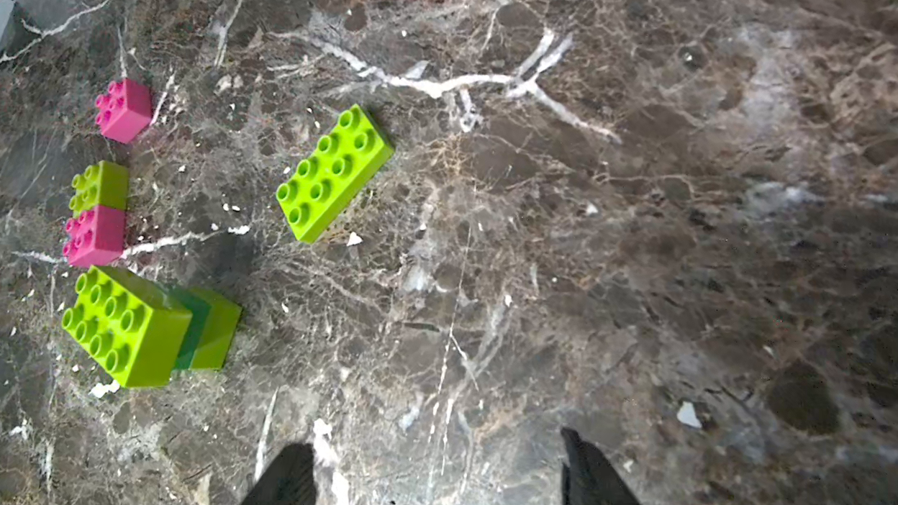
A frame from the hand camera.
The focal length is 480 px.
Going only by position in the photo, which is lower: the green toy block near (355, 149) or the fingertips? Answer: The fingertips are lower in the photo.
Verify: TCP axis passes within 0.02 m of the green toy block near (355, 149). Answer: Nope
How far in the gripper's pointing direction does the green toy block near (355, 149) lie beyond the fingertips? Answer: The green toy block near (355, 149): 0.152 m.
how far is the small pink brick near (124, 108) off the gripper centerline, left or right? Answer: Estimate: 0.224 m left.
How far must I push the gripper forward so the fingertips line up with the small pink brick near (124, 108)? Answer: Close to 0.269 m.
